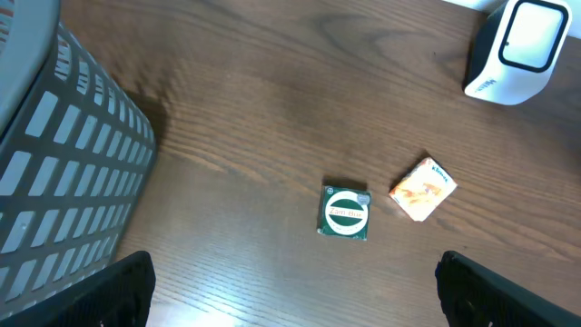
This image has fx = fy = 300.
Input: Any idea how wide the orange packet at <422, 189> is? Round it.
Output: 6 centimeters.
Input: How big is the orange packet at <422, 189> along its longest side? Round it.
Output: 8 centimeters.
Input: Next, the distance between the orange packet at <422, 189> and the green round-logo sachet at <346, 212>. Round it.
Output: 11 centimeters.
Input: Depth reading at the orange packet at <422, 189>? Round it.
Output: 39 centimeters.
